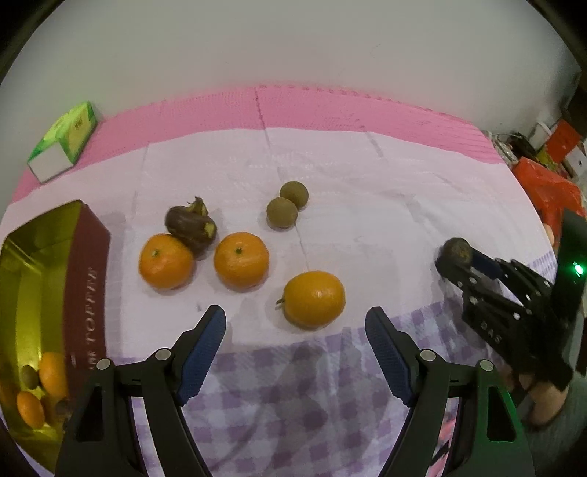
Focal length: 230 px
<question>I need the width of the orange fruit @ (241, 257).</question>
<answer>Approximately 0.037 m</answer>
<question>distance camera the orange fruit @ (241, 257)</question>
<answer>Approximately 0.142 m</answer>
